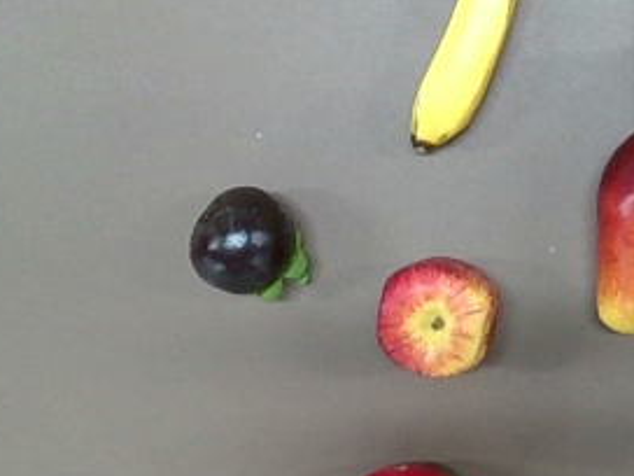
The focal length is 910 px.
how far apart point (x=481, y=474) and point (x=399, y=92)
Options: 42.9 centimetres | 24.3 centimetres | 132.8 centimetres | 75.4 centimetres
24.3 centimetres
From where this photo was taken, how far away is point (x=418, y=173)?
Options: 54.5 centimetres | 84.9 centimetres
54.5 centimetres
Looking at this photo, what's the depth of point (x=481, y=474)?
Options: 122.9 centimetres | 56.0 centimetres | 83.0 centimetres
56.0 centimetres
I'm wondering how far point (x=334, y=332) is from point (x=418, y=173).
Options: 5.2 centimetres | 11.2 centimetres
11.2 centimetres
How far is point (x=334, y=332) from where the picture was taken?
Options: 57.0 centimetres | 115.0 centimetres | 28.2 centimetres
57.0 centimetres
